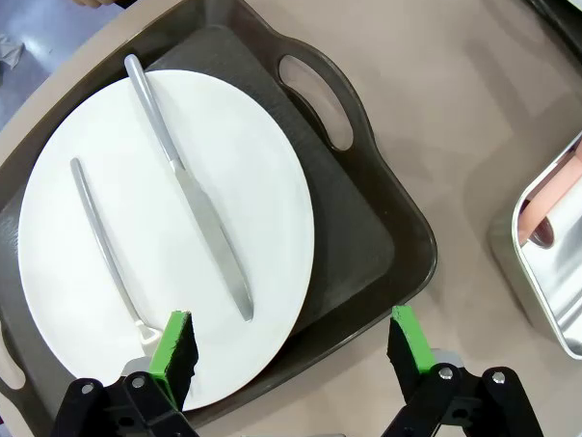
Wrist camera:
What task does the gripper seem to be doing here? Clearing away used cutlery
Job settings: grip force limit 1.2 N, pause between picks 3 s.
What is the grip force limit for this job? 1.2 N
Estimate depth: the white plate at 259,176. No need to be exact. 23 centimetres
In the actual world, the dark brown tray at 365,244 is how far from the white plate at 259,176? No need to be exact. 8 centimetres
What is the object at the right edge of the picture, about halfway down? It is a shiny metal container with something pinkish inside it.
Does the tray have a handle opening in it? Yes, it does.
How far is the spot at 134,356 from me, looking through this camera? No need to be exact. 23 centimetres
